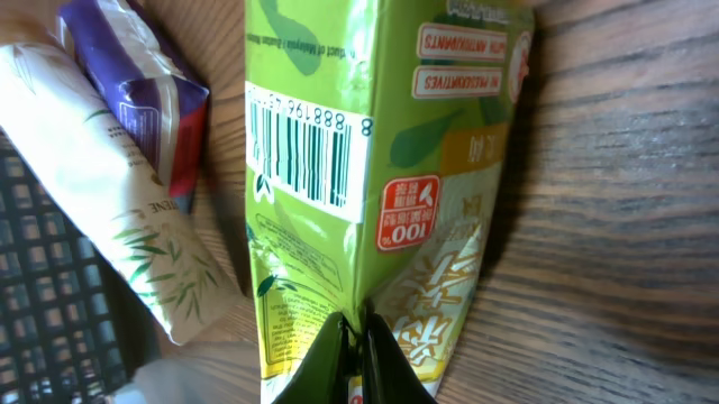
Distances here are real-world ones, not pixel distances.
How much is the distance from point (111, 104) to point (34, 350)? Answer: Approximately 375 mm.
Which is farther away in this picture, point (317, 34) or point (539, 141)? Answer: Point (539, 141) lies farther out.
In this picture, how far from the camera is point (306, 94)? Answer: That's 71 mm.
Depth-wise, which is further back, point (225, 51) or point (34, 350)? Answer: That's point (34, 350).
what's the real distance point (571, 347) to point (225, 51) Answer: Straight line: 206 mm.
How far is point (111, 104) from where the picture was taken? Answer: The camera is 203 mm from point (111, 104).
Depth to point (571, 347), please. Answer: Around 94 mm.
From point (306, 94), how far is point (539, 141)? Answer: Somewhere around 59 mm.
